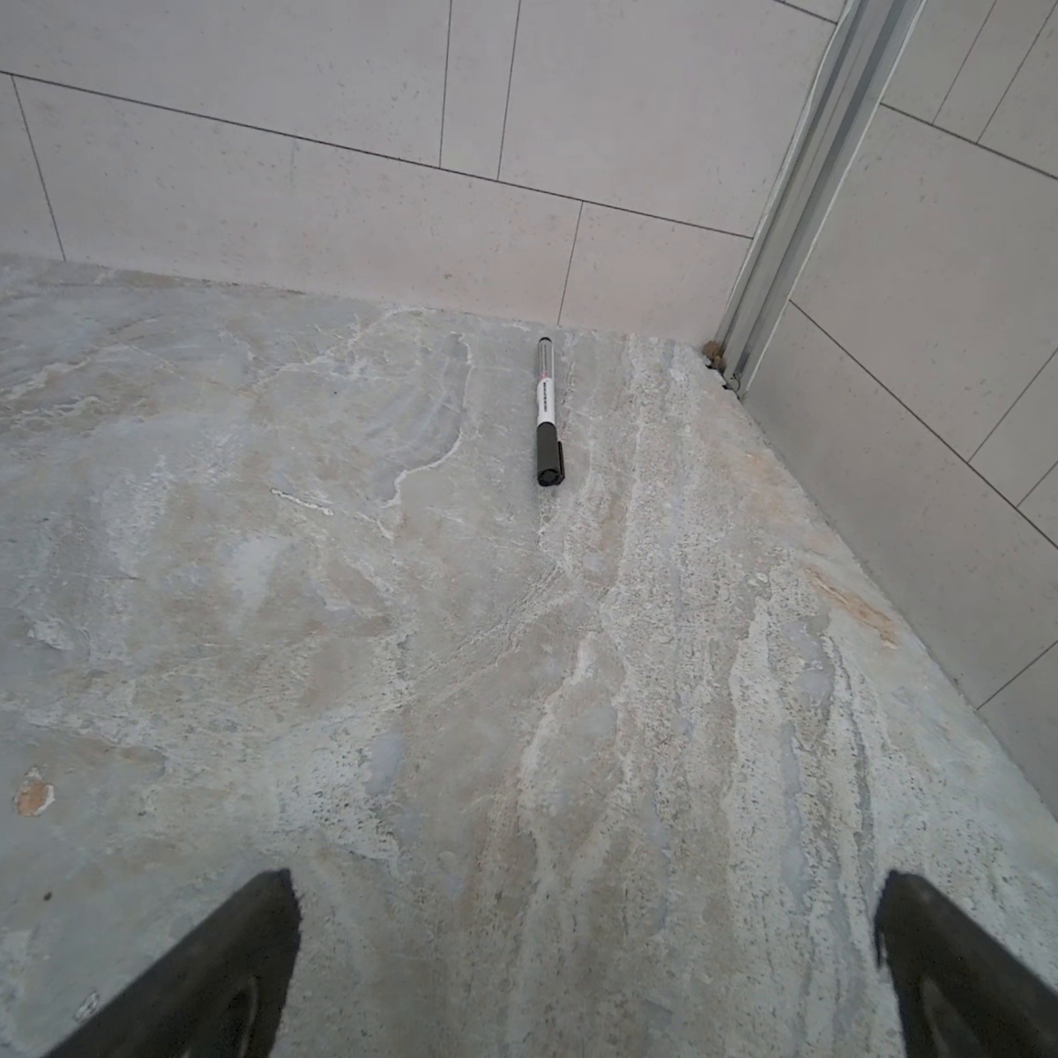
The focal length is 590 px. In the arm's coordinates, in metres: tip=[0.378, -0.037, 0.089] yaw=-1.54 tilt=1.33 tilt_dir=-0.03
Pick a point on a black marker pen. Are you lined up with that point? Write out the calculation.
Black marker pen: at (547, 412)
Where the gripper would land if lowered straight down: (511, 1029)
Gap right in the picture ≈ -0.006 m, after correcting for the viewing angle (in raw pixels, the point is right of the landing spot)
Gap up in the picture ≈ 0.258 m
Picture right, in the arm's axes = (cos(yaw), sin(yaw)) = (cos(-1.54), sin(-1.54)) = (0.031, -1.000)
Picture up, in the arm's axes = (-sin(yaw), cos(yaw)) = (1.000, 0.031)
Move = gap right × picture right + gap up × picture up = -0.006 × (0.031, -1.000) + 0.258 × (1.000, 0.031) = (0.258, 0.014) m
New position = tip + move = (0.378, -0.037) + (0.258, 0.014) = (0.636, -0.023) m
Length of the move = √(0.258² + 0.014²) = 0.258 m
Lined up (within 0.02 m)? 0.258 ≥ 0.02, so no
